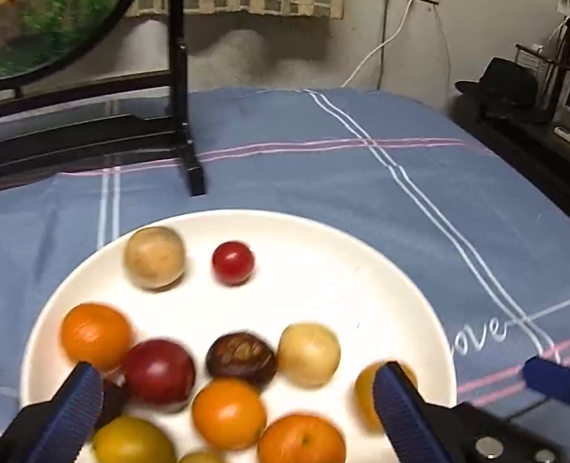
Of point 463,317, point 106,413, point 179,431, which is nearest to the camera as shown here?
point 106,413

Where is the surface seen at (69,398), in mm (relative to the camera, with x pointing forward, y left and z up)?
(84, 54, -42)

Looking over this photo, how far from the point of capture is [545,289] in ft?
1.028

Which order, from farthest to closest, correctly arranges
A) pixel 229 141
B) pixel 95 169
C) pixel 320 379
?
pixel 229 141 > pixel 95 169 > pixel 320 379

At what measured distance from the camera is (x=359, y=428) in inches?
8.23

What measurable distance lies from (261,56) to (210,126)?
637 millimetres

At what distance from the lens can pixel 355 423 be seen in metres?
0.212

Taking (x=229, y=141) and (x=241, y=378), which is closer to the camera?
(x=241, y=378)

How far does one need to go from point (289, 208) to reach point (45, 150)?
266 millimetres

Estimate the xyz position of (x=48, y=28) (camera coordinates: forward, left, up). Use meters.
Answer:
(0.298, 0.218, 0.202)

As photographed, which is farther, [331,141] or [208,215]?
[331,141]

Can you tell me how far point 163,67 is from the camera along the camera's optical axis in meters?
0.954

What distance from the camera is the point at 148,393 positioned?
0.182 metres

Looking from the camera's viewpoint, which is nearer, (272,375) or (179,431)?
(179,431)

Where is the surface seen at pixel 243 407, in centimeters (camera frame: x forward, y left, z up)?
(17.9, 1.9, -8.5)

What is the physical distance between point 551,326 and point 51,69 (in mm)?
514

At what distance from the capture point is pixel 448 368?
0.705ft

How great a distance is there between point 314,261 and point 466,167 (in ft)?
0.948

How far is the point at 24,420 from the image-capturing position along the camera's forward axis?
7.2cm

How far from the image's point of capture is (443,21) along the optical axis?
111.0cm

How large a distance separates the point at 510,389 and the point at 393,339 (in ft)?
0.325

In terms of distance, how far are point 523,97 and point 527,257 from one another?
37.52 inches

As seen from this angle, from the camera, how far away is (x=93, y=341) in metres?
0.194
